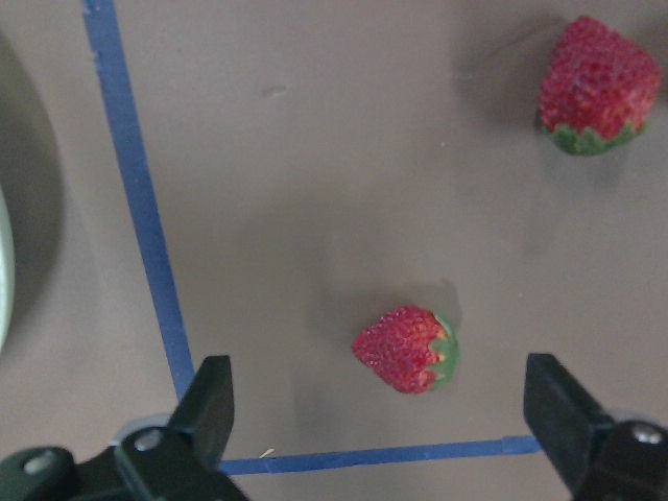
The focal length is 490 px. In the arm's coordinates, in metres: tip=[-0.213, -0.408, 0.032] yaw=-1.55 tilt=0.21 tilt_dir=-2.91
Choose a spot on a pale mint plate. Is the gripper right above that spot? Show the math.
Pale mint plate: at (5, 229)
Where the gripper would land: (371, 328)
Error right in the image ≈ -0.112 m
Error up in the image ≈ 0.048 m
Image right, in the arm's axes = (cos(yaw), sin(yaw)) = (cos(-1.55), sin(-1.55)) = (0.021, -1.000)
Image up, in the arm's axes = (-sin(yaw), cos(yaw)) = (1.000, 0.021)
Move = error right · image right + error up · image up = -0.112 · (0.021, -1.000) + 0.048 · (1.000, 0.021) = (0.046, 0.113) m
New position = tip + move = (-0.213, -0.408) + (0.046, 0.113) = (-0.167, -0.295) m
Length of the move = √(0.046² + 0.113²) = 0.122 m
Lined up (within 0.02 m)? 0.122 ≥ 0.02, so no
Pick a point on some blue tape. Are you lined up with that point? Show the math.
Blue tape: at (100, 20)
Where the gripper would land: (371, 328)
Error right in the image ≈ -0.081 m
Error up in the image ≈ 0.105 m
Image right, in the arm's axes = (cos(yaw), sin(yaw)) = (cos(-1.55), sin(-1.55)) = (0.021, -1.000)
Image up, in the arm's axes = (-sin(yaw), cos(yaw)) = (1.000, 0.021)
Move = error right · image right + error up · image up = -0.081 · (0.021, -1.000) + 0.105 · (1.000, 0.021) = (0.103, 0.083) m
New position = tip + move = (-0.213, -0.408) + (0.103, 0.083) = (-0.110, -0.325) m
Length of the move = √(0.103² + 0.083²) = 0.132 m
Lined up (within 0.02 m)? 0.132 ≥ 0.02, so no
